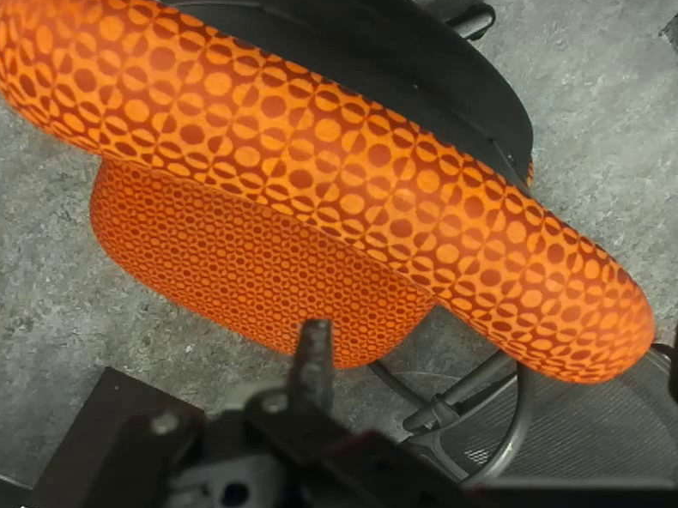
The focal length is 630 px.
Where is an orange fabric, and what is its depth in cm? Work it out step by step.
Position in the image: (153, 91)
Opposite edges: (298, 219), (358, 95)
Size in the image = sqrt((358 - 298)**2 + (219 - 95)**2) = 138 px
Real size ~ 7.6 cm
Distance = focal length * real size / size in the image = 630 * 7.6 / 138 = 34.7 cm
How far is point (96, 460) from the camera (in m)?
1.433
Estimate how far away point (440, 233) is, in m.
0.347
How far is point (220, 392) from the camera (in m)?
1.671
